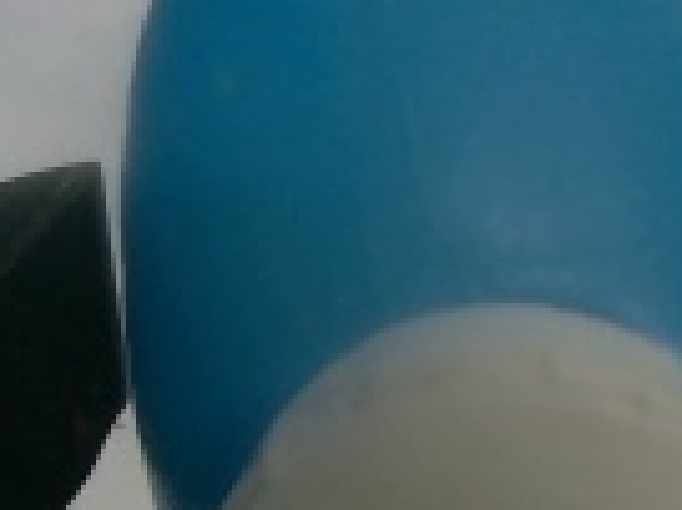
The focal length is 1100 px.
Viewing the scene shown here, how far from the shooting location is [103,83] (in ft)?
0.787

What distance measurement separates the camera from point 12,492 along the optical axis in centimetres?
8.6

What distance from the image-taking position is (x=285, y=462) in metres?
0.046

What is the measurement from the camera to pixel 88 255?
9.6cm

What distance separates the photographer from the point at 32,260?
0.087 m

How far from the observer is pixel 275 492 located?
0.045 meters

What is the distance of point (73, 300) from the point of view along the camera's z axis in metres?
0.094

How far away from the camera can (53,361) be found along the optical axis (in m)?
0.091
